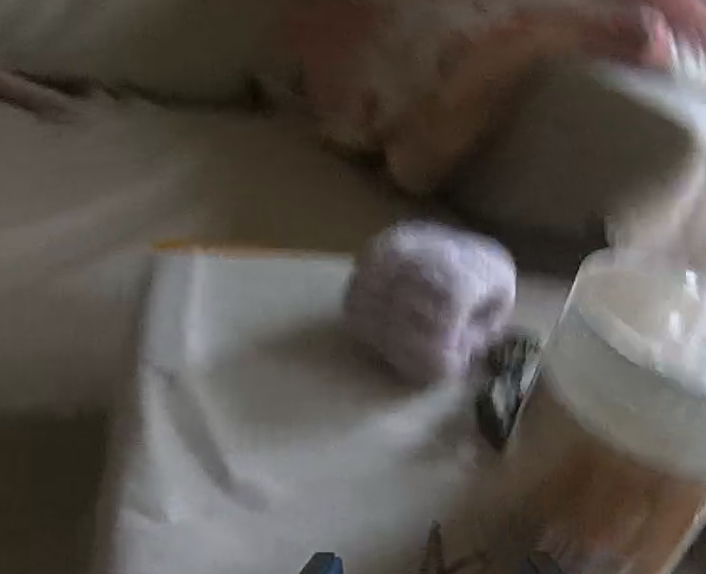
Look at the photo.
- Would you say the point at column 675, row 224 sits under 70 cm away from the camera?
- yep
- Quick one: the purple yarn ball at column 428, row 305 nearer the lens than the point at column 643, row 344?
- nope
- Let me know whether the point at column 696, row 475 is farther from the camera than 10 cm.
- yep
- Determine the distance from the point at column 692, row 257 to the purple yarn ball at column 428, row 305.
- 25.2 cm
